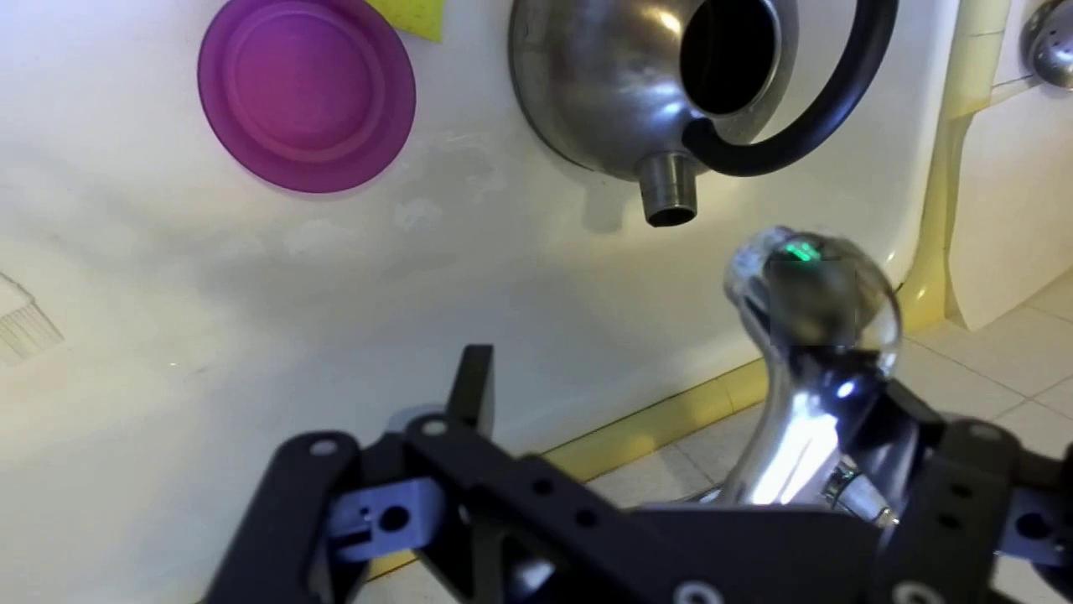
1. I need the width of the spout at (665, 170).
0.035 metres.
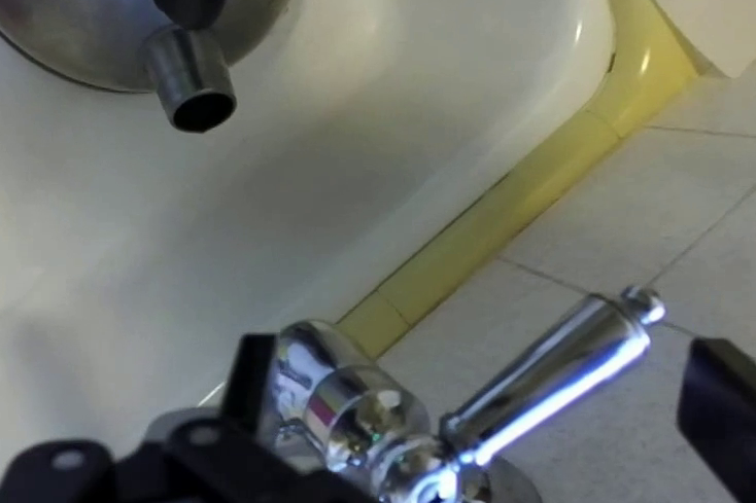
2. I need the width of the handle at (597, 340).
0.017 metres.
